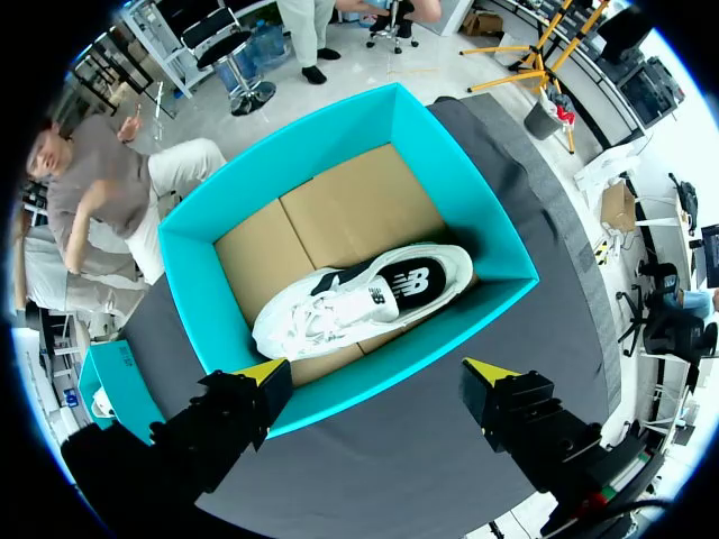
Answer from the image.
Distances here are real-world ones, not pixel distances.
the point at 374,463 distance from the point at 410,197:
47 cm
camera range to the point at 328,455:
33 cm
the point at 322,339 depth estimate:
25 cm
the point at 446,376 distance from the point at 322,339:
21 cm
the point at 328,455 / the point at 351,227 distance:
40 cm
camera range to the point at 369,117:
27 cm
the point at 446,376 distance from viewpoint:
34 cm
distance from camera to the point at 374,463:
33 cm
